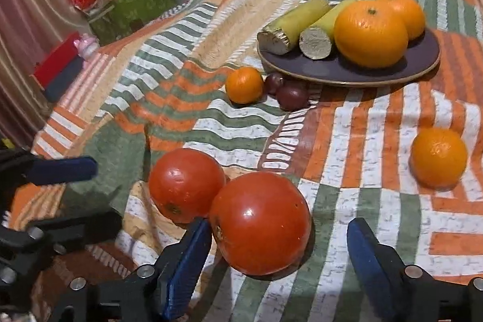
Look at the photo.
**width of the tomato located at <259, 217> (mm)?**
Edge to edge, the tomato located at <259, 217> spans 45 mm.

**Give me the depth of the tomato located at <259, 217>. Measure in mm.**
Looking through the camera, the tomato located at <259, 217> is about 100 mm away.

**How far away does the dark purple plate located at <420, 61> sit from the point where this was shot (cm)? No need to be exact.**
The dark purple plate located at <420, 61> appears at a camera distance of 19 cm.

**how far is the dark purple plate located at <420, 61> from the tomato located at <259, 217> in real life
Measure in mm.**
The Euclidean distance from the tomato located at <259, 217> to the dark purple plate located at <420, 61> measures 198 mm.

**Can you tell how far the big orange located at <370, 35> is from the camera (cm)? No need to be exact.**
From the lens, the big orange located at <370, 35> is about 17 cm away.

